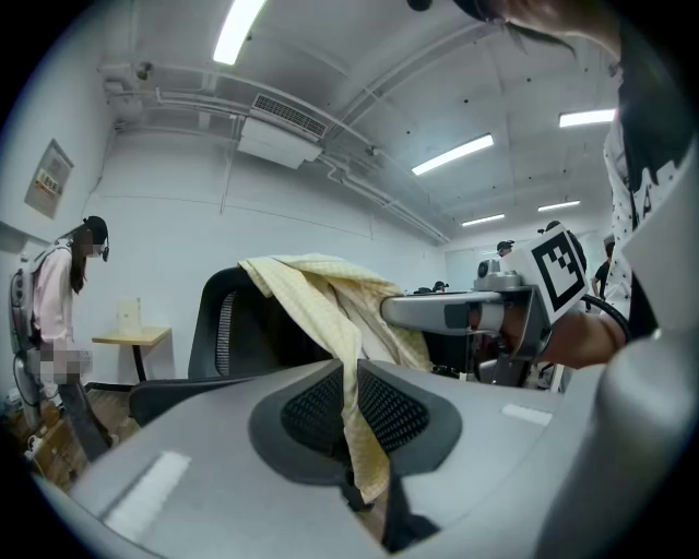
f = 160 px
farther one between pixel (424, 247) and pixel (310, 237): Pixel (424, 247).
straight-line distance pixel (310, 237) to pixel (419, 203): 3.56 meters.
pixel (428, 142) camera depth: 2.34 meters.
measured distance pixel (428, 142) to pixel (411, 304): 3.66 meters.
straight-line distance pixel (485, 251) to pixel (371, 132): 4.84 meters.
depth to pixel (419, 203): 4.30 meters.
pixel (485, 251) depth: 4.42 meters.
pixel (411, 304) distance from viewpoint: 0.13 meters.
